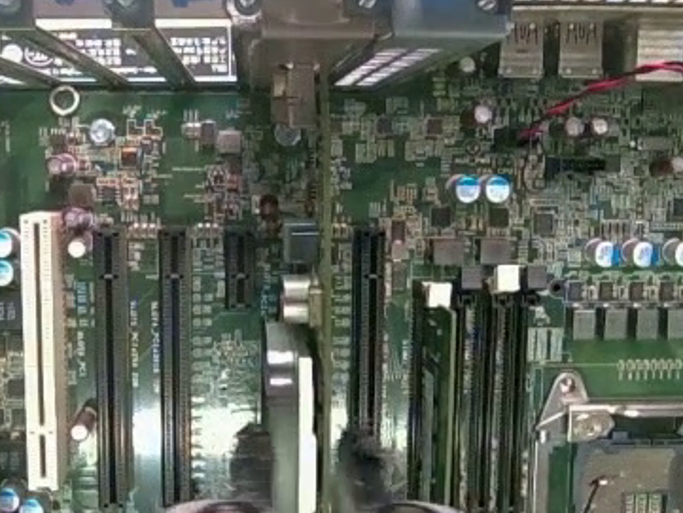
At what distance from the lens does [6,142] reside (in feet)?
0.73

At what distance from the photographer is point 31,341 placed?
0.721 ft

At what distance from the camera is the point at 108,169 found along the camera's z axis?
22.8 cm

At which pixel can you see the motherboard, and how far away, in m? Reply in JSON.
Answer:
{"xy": [178, 201], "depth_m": 0.232}

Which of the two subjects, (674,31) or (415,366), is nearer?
(674,31)

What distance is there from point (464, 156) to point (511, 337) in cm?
6.0

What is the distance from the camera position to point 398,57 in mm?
160

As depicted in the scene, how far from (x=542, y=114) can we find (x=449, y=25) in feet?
0.40

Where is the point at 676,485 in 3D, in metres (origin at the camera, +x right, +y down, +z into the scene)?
(0.112, 0.077, 0.263)

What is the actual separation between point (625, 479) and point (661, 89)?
128mm

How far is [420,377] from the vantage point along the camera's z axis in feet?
0.81

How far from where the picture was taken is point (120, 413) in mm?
236

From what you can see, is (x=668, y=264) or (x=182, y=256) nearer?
(x=182, y=256)

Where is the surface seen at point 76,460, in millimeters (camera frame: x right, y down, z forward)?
(-86, 66, 237)

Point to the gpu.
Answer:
[290,430]

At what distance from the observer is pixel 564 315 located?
0.25m

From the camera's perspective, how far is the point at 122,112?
0.743ft

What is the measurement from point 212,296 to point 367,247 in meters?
0.05

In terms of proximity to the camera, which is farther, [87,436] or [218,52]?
[87,436]
